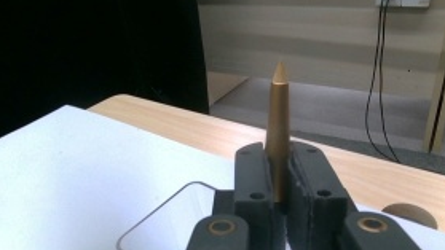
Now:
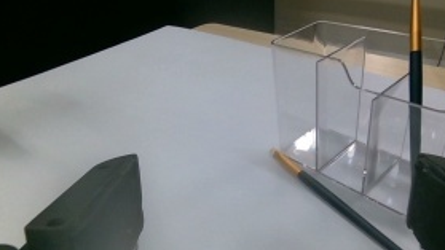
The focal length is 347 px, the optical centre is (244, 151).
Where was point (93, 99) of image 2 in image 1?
out of view
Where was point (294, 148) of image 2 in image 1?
out of view
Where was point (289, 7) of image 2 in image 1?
[221, 45]
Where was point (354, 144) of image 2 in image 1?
out of view
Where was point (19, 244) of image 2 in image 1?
out of view
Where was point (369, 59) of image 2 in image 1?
hidden
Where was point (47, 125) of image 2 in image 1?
out of view
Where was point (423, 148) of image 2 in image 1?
out of view
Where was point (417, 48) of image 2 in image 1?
out of view
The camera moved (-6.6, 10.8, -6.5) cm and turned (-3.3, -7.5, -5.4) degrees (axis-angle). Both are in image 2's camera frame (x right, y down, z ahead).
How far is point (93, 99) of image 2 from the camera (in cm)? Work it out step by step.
Same point in image 1: out of view, so can't triangulate
Depth ≈ 44.8 cm
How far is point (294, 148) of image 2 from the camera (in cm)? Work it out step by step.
Same point in image 1: out of view, so can't triangulate
Depth ≈ 28.7 cm
